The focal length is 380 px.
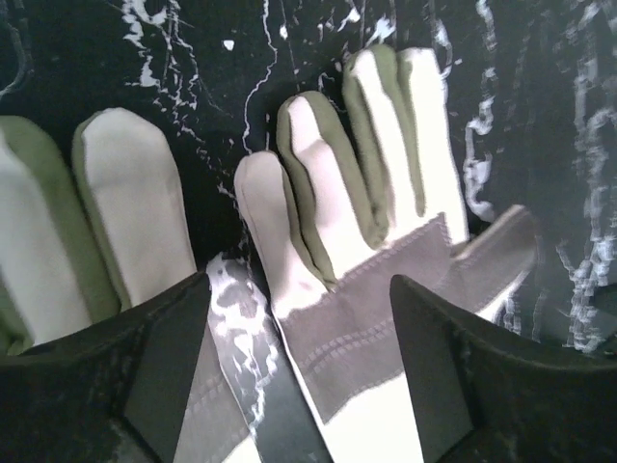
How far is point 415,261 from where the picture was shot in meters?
0.21

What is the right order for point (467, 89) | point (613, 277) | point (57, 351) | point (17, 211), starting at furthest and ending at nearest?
1. point (613, 277)
2. point (467, 89)
3. point (17, 211)
4. point (57, 351)

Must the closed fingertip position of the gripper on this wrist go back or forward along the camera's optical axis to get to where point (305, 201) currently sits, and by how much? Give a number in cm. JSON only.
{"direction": "forward", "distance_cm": 2.5}

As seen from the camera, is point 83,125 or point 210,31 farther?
point 210,31

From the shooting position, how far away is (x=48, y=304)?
5.13 inches

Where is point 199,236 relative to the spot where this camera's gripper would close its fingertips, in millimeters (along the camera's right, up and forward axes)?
(-44, 18, 16)

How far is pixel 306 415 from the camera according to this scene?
0.21 m

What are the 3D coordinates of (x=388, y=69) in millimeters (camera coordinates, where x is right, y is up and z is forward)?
(40, 76, 174)

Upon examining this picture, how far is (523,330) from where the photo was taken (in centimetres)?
29.3

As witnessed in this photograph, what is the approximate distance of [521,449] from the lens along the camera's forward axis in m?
0.06

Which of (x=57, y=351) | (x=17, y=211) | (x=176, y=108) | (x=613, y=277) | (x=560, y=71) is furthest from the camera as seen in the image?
(x=613, y=277)

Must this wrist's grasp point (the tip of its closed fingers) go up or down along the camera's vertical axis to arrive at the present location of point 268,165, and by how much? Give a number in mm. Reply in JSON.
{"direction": "up", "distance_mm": 47}

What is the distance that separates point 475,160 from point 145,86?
194 mm

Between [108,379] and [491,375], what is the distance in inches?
2.88

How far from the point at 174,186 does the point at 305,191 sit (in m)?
0.06

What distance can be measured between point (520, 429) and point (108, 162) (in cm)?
13.9

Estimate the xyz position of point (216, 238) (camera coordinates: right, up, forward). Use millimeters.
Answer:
(-38, -2, 169)

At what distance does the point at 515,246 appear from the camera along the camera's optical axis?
24.3 cm

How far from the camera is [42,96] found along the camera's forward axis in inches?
5.19

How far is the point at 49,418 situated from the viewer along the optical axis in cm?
5.9

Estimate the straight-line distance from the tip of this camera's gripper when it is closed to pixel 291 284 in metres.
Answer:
0.03

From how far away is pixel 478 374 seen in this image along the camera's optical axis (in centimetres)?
7.5

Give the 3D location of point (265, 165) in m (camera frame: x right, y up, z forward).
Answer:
(-0.014, 0.028, 0.154)

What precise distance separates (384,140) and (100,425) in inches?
6.17

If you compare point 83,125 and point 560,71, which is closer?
point 83,125

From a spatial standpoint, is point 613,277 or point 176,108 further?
point 613,277

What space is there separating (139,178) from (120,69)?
0.04m
